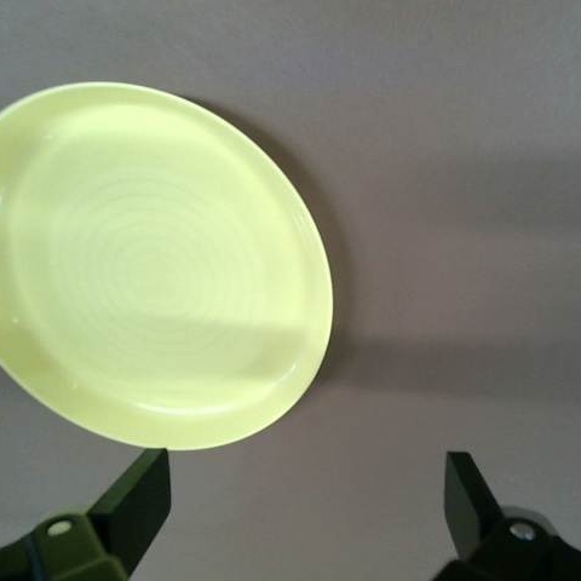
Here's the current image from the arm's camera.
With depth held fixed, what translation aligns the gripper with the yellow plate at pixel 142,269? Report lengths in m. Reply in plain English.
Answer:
In the wrist camera view, aligning the jaws with the yellow plate at pixel 142,269 takes a move of 0.088 m left and 0.063 m up.
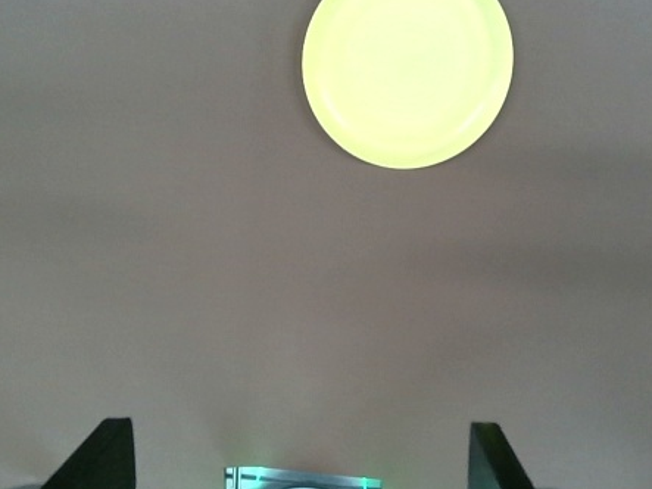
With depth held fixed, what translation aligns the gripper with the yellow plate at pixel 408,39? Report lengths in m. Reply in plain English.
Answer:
In the wrist camera view, aligning the jaws with the yellow plate at pixel 408,39 takes a move of 0.070 m right and 0.187 m up.
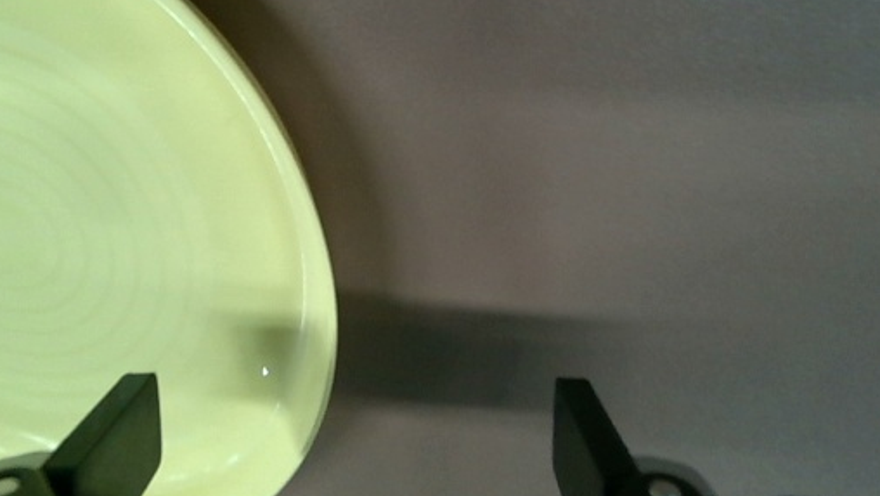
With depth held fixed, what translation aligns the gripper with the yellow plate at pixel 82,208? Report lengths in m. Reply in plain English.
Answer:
In the wrist camera view, aligning the jaws with the yellow plate at pixel 82,208 takes a move of 0.066 m left and 0.046 m up.
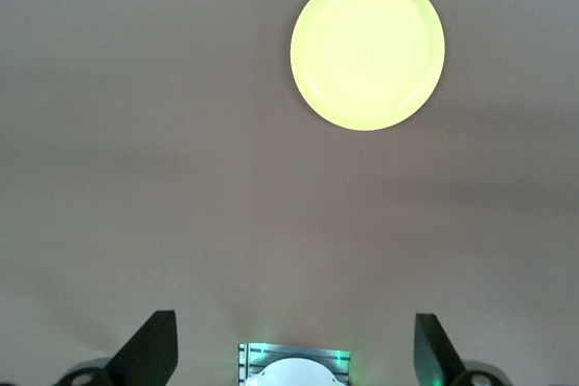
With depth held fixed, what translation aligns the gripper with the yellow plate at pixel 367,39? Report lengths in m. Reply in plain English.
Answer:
In the wrist camera view, aligning the jaws with the yellow plate at pixel 367,39 takes a move of 0.064 m right and 0.187 m up.
